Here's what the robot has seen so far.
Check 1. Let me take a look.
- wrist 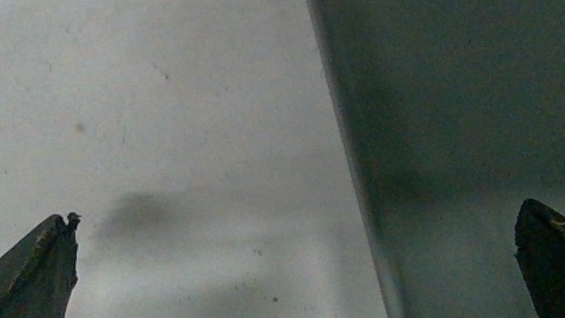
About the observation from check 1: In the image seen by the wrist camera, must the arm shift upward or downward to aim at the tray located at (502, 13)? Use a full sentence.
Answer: Pointing the TCP at the tray located at (502, 13) means moving it in the image up.
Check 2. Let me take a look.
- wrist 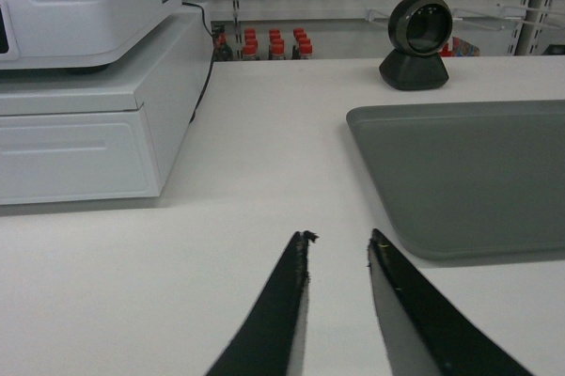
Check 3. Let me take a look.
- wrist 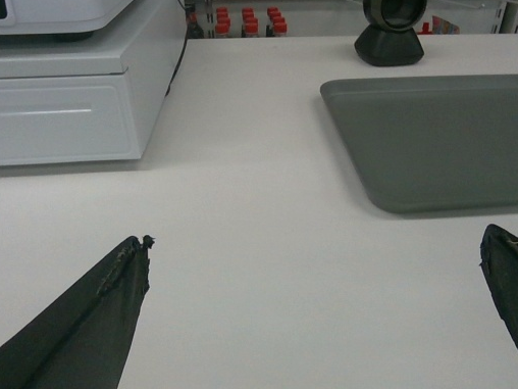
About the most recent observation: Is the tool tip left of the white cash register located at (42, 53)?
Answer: Nope
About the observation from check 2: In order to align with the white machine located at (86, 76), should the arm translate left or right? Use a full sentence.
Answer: Relative to the gripper, the white machine located at (86, 76) is on the left.
